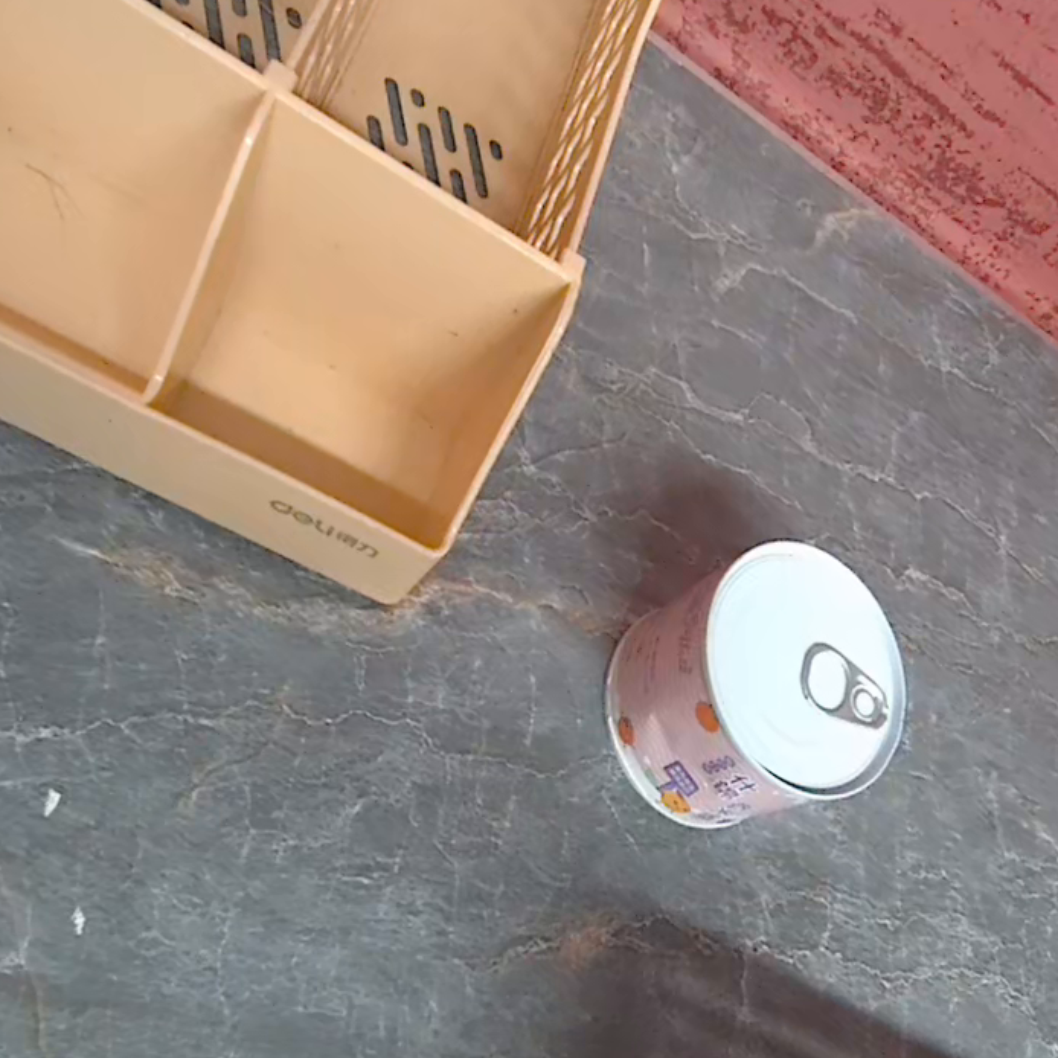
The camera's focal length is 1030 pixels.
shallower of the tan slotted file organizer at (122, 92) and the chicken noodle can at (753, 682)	The tan slotted file organizer.
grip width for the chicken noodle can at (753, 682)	9.5 cm.
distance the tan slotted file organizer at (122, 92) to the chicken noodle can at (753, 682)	21.8 cm.
